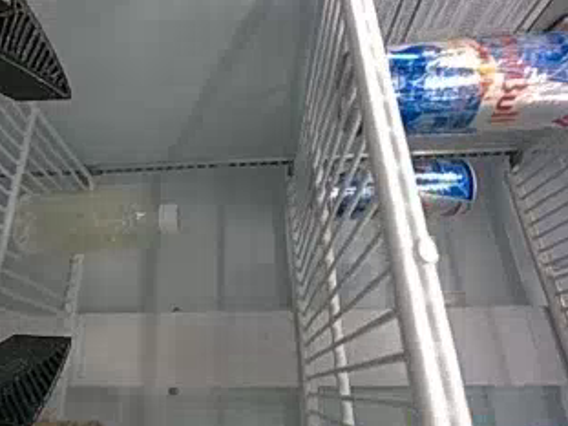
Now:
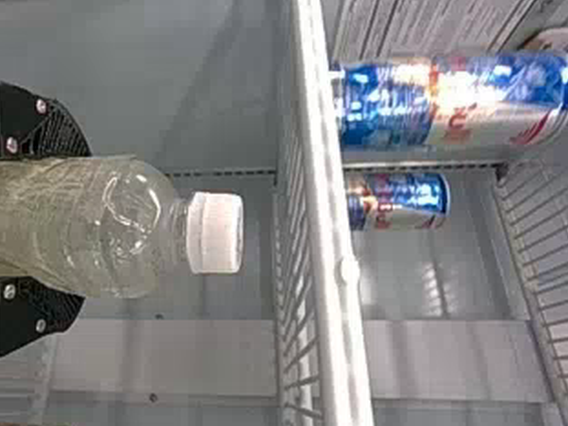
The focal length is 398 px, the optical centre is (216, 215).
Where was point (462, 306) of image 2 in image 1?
[478, 293]
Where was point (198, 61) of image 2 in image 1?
[221, 48]
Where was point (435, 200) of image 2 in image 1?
[462, 186]
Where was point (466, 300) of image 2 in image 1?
[481, 287]
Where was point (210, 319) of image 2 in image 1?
[228, 311]
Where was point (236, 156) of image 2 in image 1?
[252, 147]
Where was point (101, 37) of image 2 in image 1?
[124, 24]
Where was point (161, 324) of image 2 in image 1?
[180, 317]
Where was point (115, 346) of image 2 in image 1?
[134, 340]
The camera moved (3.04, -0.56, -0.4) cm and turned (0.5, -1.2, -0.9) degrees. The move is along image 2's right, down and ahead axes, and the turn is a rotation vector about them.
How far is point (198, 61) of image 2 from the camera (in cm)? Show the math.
Same point in image 1: (221, 48)
Lens distortion: small
Without the rotation = (221, 48) rotated by (-0.5, 1.2, 0.9) degrees = (232, 52)
Disparity in x = 232 - 198 = 34 px
Pixels from centre = 232 - 216 = 16 px
Depth = (focal length * move right - pixels from centre * move ahead) / disparity = (398 * 3.04 - 16 * (-0.4)) / 34 = (1209.92 - (-6.4)) / 34 = 1216.32 / 34 = 35.8 cm
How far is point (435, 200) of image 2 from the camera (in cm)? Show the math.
Same point in image 1: (462, 186)
Lens distortion: small
Without the rotation = (462, 186) rotated by (-0.5, 1.2, 0.9) degrees = (474, 193)
Disparity in x = 474 - 435 = 39 px
Pixels from centre = 474 - 216 = 258 px
Depth = (focal length * move right - pixels from centre * move ahead) / disparity = (398 * 3.04 - 258 * (-0.4)) / 39 = (1209.92 - (-103.2)) / 39 = 1313.12 / 39 = 33.7 cm
